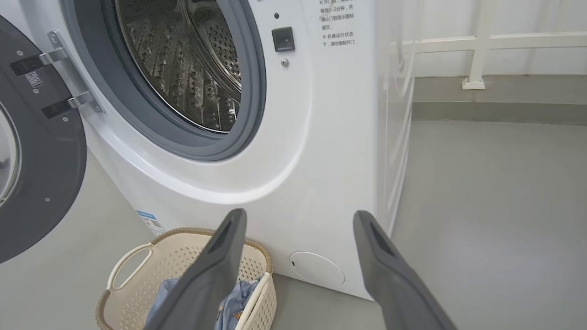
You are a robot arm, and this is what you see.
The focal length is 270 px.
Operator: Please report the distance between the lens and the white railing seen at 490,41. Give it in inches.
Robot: around 33.9 inches
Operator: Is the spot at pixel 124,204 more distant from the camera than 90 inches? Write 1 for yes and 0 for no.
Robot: 0
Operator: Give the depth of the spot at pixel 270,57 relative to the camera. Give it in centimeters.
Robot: around 29.0 centimeters
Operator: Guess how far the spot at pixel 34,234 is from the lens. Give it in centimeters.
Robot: around 45.9 centimeters
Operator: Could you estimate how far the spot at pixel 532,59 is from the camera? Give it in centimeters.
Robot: around 95.7 centimeters
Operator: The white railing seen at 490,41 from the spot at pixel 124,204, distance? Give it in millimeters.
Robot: around 1319 millimeters
